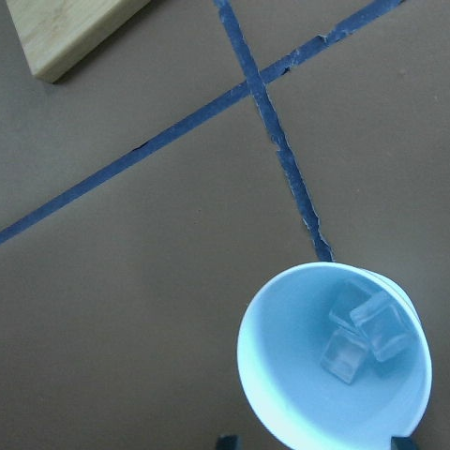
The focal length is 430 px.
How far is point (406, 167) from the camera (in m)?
0.237
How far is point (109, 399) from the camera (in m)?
0.313
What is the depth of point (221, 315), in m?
0.279
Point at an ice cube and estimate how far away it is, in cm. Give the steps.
Pixel: (346, 352)
Edges: (334, 374), (354, 335)
Size in the image = sqrt((354 - 334)^2 + (374 - 335)^2) = 44 px
True size: about 2.4 cm
Distance = focal length * true size / size in the image = 430 * 2.4 / 44 = 23.5 cm
